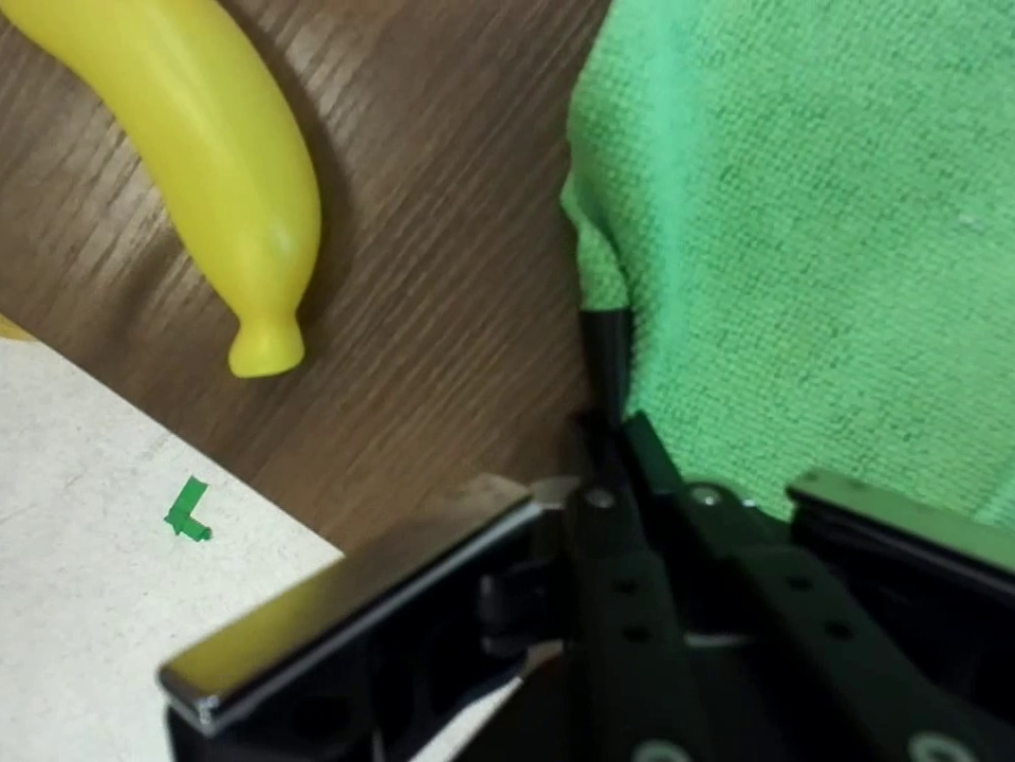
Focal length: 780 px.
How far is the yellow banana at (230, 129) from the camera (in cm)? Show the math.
True size ≈ 3.1 cm
Opposite edges: (153, 179), (284, 95)
Size in the image = √((284 − 153)² + (179 − 95)²) = 156 px
Depth = focal length × true size / size in the image = 780 × 3.1 / 156 = 15.5 cm
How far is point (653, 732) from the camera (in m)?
0.072
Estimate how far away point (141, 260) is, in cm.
18.1
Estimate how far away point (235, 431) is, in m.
0.192
